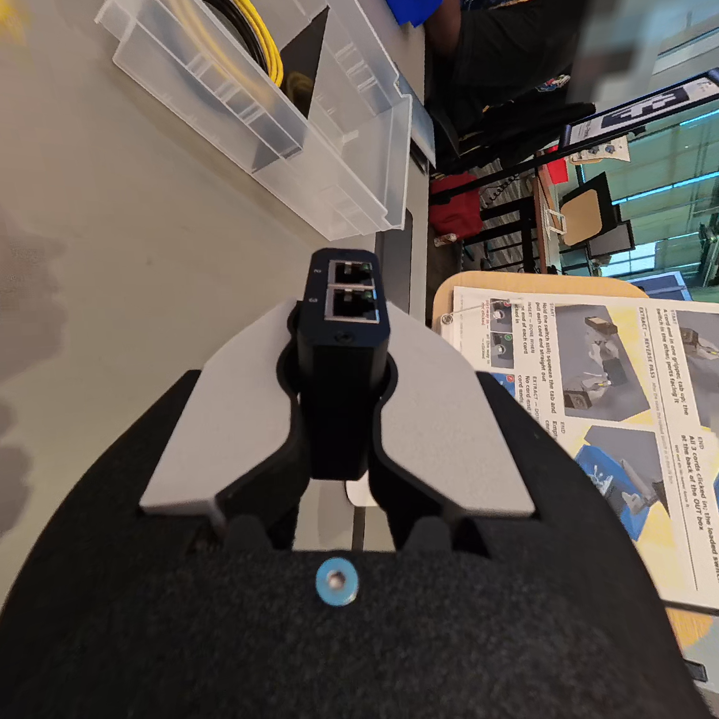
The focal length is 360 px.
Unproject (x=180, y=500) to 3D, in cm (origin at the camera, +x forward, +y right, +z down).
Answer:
(6.3, -3.2, 2.5)

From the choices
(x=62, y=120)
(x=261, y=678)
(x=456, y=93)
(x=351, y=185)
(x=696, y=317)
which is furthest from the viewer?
(x=456, y=93)

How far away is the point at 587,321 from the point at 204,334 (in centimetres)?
39.4

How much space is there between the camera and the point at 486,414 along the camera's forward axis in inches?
3.29

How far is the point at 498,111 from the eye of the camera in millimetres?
1258

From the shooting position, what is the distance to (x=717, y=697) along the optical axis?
367.0 centimetres

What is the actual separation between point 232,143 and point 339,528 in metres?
0.419

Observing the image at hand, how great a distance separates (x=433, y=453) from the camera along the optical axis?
0.074 metres

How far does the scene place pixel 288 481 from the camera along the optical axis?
7.2 cm

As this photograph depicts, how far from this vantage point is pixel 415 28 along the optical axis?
0.846 metres

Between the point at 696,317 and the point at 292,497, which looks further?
the point at 696,317

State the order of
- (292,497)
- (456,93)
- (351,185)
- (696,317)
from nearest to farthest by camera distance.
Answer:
(292,497), (351,185), (696,317), (456,93)

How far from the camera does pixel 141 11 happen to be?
8.15 inches

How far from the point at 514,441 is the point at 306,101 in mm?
373

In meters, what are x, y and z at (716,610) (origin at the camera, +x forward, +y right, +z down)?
(0.321, 0.286, 0.201)

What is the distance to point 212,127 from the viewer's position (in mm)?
295

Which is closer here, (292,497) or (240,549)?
(240,549)

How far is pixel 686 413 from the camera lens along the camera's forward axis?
36.7 cm

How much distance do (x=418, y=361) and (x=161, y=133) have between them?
316 mm

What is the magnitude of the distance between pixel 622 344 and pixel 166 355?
1.451 ft

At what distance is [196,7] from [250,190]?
0.513 ft

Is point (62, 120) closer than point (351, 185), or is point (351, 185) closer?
point (62, 120)

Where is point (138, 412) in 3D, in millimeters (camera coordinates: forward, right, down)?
(251, -160, 38)
